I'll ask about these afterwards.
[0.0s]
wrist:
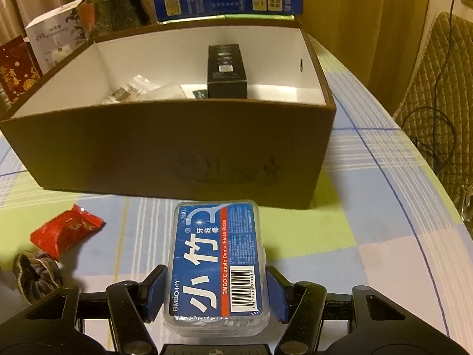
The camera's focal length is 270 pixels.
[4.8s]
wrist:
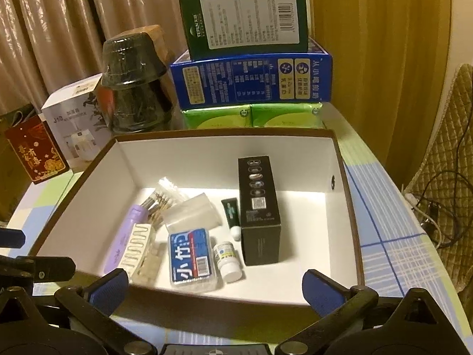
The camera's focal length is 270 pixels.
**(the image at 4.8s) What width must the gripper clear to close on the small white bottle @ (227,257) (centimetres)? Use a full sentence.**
The real width of the small white bottle @ (227,257) is roughly 2.7 cm.

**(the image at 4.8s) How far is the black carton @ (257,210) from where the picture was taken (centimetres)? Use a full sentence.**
The estimated depth of the black carton @ (257,210) from the camera is 29.5 cm.

